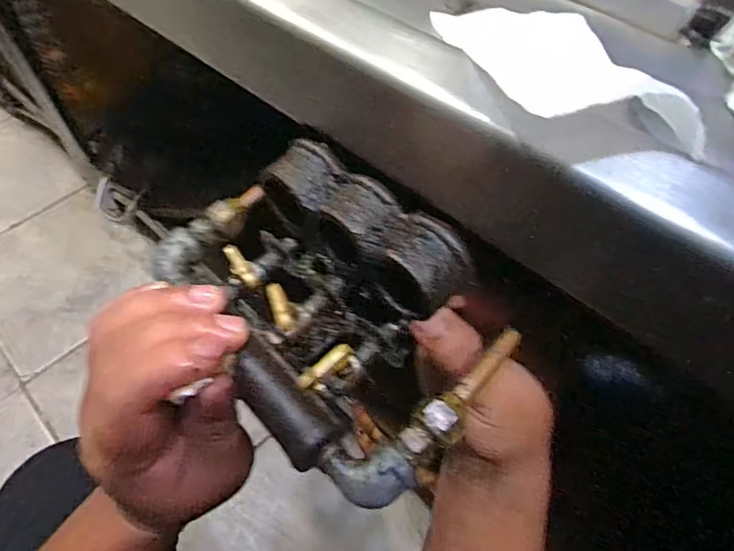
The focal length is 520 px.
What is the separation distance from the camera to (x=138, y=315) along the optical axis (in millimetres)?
223

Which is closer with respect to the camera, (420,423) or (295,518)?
(420,423)

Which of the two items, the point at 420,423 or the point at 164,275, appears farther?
the point at 164,275

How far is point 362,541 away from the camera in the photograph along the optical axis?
0.796 meters

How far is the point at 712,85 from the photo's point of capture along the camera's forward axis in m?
0.219

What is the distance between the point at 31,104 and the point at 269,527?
4.016 ft

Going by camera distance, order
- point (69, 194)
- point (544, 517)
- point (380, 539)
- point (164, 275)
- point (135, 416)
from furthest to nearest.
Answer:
point (69, 194) > point (380, 539) > point (544, 517) > point (164, 275) > point (135, 416)

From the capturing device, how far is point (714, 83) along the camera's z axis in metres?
0.218

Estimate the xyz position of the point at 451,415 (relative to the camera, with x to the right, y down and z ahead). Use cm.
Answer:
(3.4, 5.6, 20.8)

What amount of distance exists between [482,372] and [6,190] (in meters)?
1.470

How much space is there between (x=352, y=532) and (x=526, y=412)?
0.651 m

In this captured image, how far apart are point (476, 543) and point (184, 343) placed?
0.218m

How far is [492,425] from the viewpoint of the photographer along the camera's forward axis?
247 millimetres

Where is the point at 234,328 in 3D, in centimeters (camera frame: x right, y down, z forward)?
(-5.7, 2.3, 22.4)

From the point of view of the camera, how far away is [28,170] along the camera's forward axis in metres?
1.344

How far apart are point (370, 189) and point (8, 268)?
123.0 centimetres

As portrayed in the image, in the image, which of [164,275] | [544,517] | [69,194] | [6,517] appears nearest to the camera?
[164,275]

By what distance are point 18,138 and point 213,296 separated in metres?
1.523

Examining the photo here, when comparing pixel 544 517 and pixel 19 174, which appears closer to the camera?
pixel 544 517

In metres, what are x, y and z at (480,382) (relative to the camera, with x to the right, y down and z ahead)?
(0.049, 0.046, 0.224)

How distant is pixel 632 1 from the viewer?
0.769 ft

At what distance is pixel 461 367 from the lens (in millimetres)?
240

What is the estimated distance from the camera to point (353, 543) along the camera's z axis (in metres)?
0.797
